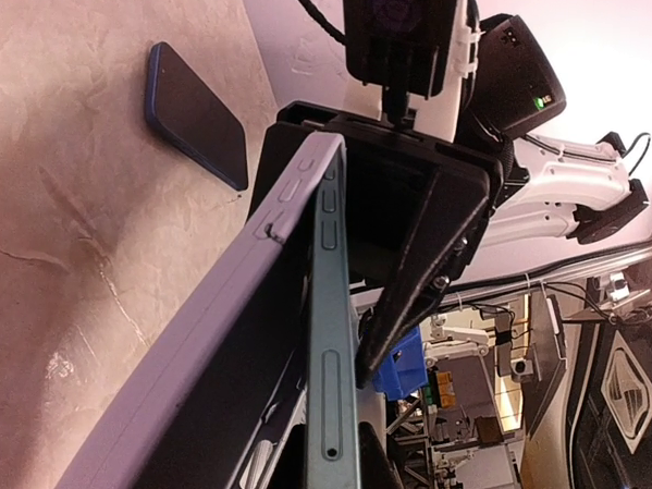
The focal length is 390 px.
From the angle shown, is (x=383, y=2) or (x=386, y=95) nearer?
(x=383, y=2)

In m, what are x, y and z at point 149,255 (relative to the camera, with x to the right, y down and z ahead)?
(-0.097, 0.006, 0.196)

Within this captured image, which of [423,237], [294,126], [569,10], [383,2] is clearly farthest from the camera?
[569,10]

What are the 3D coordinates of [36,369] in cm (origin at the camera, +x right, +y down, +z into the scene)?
(-10.7, 4.6, 10.9)

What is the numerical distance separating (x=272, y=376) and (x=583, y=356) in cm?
481.8

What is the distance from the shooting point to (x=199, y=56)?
11.91 inches

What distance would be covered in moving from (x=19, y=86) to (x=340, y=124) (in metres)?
0.142

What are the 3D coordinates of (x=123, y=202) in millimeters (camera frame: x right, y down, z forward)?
(-106, -22, 183)

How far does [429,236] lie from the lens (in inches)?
4.63

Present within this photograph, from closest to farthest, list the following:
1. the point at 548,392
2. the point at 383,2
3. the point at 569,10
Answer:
1. the point at 383,2
2. the point at 569,10
3. the point at 548,392

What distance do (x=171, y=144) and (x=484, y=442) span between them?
12.551 feet

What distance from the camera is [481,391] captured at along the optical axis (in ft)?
11.695

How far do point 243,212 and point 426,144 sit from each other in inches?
8.63

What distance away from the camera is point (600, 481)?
2.975 metres

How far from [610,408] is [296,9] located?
4.490 m

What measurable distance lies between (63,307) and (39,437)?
0.054 meters

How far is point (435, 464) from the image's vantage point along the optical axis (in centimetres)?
293.2

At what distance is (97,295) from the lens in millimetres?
151

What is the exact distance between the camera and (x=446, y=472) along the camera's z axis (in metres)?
2.947

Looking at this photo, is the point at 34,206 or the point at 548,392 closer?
the point at 34,206

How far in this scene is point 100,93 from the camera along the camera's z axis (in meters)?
0.172

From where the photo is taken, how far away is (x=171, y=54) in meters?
0.232

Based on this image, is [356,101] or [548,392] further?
[548,392]
